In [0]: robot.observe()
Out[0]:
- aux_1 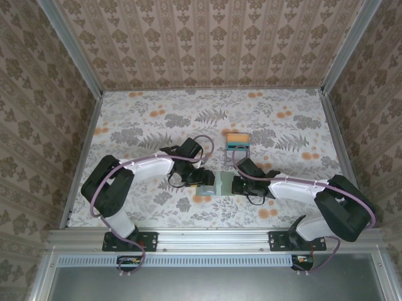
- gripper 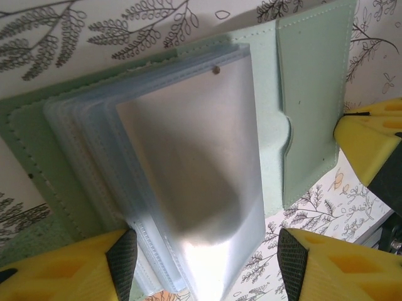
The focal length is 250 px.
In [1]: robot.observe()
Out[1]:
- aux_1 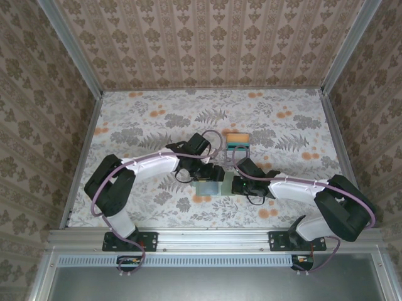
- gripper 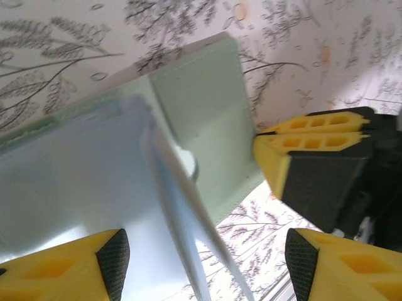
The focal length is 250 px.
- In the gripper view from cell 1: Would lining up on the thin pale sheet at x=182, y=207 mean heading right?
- no
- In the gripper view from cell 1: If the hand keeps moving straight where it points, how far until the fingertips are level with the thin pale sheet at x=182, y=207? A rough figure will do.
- Roughly 5 centimeters.
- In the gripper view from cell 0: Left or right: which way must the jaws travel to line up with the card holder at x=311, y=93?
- The answer is right.
